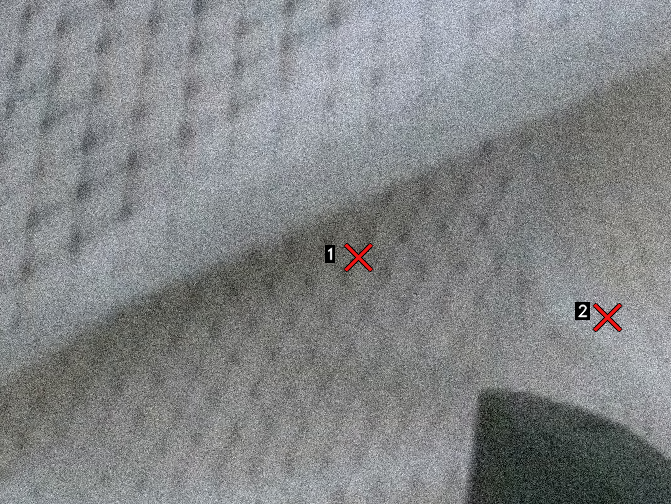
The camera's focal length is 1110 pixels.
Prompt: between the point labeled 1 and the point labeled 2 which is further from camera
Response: point labeled 2

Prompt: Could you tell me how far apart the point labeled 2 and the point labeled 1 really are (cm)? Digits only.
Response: 6.5

